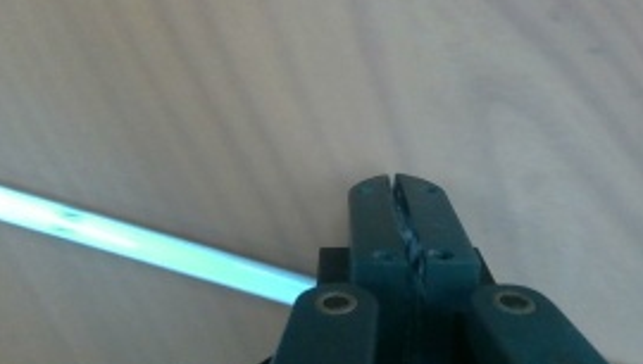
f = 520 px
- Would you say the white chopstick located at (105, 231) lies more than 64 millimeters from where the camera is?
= yes
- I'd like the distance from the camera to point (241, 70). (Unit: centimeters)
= 11.8
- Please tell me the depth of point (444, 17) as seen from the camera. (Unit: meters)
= 0.115
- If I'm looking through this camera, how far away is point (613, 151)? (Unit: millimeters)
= 108
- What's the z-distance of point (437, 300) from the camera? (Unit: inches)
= 2.9
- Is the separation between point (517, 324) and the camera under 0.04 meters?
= no
